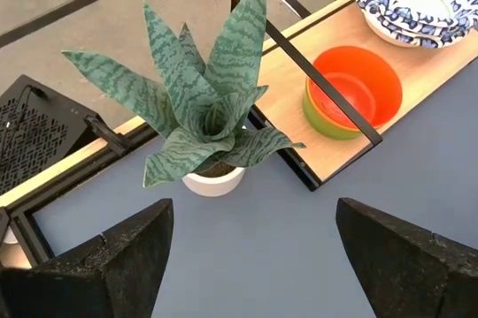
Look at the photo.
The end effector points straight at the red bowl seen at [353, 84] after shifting 16 centimeters right and 2 centimeters up.
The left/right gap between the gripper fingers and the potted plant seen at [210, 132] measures 3 centimeters left.
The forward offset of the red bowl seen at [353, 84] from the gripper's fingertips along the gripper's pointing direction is 32 centimeters.
